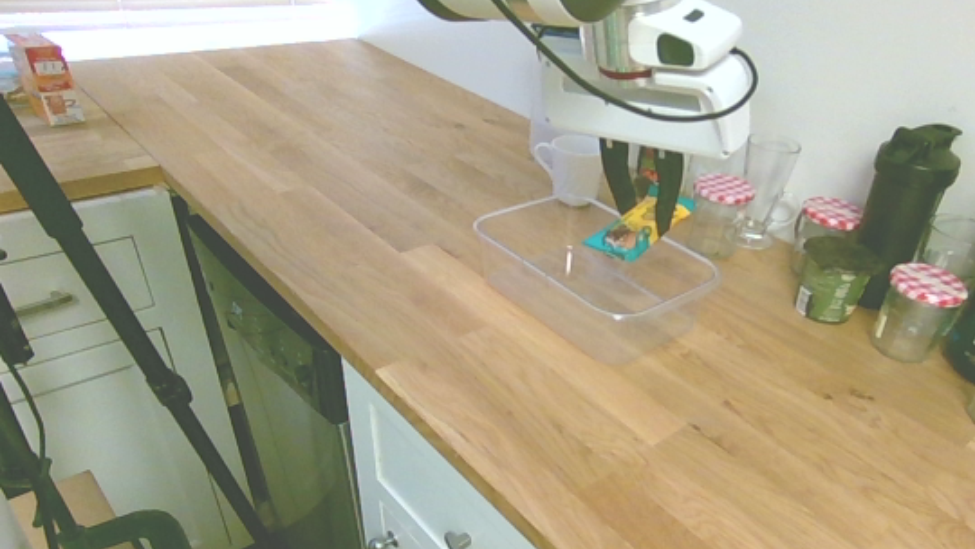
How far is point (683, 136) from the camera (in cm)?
59.7
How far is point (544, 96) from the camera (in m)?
0.660
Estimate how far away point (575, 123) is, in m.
0.659
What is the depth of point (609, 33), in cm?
54.8
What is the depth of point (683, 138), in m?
0.598
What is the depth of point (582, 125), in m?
0.655
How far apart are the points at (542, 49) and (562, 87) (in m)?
0.041
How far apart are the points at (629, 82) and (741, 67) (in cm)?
9.1
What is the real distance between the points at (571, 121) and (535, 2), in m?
0.196
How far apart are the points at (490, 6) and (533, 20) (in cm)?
3.2
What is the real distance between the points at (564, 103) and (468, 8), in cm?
16.1
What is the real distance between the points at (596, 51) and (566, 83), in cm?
7.9
